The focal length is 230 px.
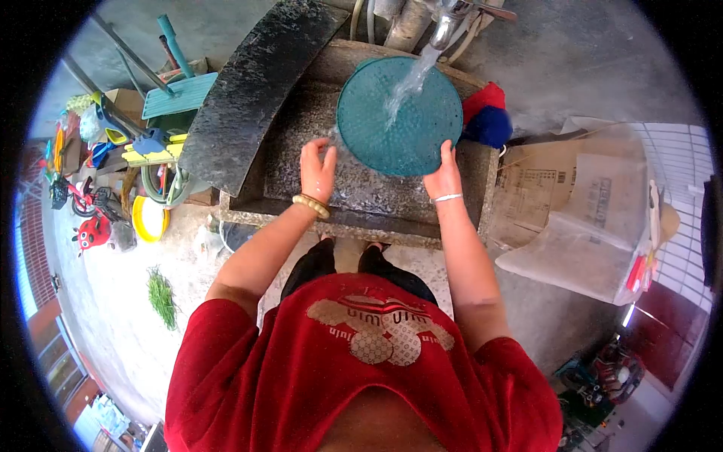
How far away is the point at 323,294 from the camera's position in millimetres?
289

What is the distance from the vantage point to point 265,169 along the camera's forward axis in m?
0.616

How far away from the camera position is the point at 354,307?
275 millimetres

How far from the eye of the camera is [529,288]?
1.316 m

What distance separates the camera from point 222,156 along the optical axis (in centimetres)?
39.6

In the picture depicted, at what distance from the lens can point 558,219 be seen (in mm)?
736

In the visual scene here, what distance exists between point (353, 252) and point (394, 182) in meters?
0.673

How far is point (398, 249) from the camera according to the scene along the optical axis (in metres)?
1.267

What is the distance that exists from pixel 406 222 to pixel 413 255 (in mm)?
637

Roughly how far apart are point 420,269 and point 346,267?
43.4 centimetres

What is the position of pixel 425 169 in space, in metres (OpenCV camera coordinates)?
(0.114, -0.129, 0.443)

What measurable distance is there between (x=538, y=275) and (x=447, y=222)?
595 millimetres

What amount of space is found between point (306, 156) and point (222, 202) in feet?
0.717

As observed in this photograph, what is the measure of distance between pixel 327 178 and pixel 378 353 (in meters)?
0.290

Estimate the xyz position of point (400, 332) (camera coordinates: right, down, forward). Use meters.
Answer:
(0.037, 0.113, 0.248)

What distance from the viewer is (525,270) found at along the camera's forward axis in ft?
2.509

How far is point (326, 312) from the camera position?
24.5 centimetres

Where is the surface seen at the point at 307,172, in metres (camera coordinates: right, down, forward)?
(-0.107, -0.107, 0.386)
